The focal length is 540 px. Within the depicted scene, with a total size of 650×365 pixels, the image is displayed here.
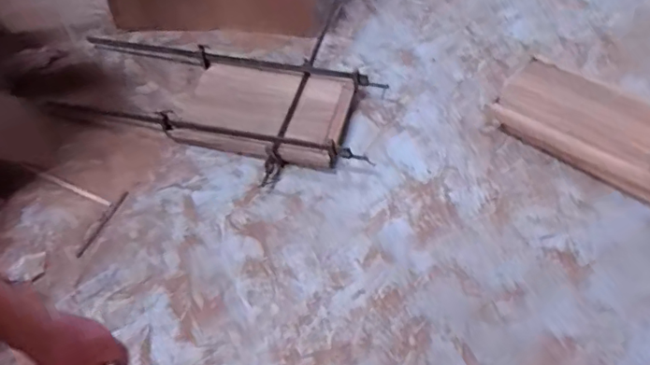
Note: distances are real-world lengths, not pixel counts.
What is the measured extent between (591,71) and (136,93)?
4.988 ft

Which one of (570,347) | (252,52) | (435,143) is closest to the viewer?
(570,347)

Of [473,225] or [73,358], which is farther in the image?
[473,225]

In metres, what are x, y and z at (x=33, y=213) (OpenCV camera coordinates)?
(-0.785, 0.082, 1.495)

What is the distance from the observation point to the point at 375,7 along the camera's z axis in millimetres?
2002

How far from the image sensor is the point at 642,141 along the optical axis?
1.437 m

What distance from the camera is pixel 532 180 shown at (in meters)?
1.507

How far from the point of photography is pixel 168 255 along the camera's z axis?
1465 mm

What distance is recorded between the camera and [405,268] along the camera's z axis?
1398 millimetres

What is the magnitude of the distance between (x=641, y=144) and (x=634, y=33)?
61.5 cm

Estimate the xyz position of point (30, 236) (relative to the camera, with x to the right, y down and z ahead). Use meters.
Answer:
(-0.779, 0.143, 1.471)

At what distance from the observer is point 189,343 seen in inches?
52.02

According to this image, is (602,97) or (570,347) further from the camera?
(602,97)

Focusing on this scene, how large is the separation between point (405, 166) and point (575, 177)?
479 mm

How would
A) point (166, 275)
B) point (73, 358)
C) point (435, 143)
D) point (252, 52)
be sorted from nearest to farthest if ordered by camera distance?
point (73, 358)
point (166, 275)
point (435, 143)
point (252, 52)

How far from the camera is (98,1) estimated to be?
1.970m

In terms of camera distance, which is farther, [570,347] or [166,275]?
[166,275]

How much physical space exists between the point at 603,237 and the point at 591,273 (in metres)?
0.115

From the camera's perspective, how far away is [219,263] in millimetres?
1442

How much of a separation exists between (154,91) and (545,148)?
4.026ft

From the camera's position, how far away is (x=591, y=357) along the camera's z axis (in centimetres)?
123.8

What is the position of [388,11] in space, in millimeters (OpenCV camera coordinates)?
(238, -640, 1991)

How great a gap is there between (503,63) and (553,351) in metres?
0.942
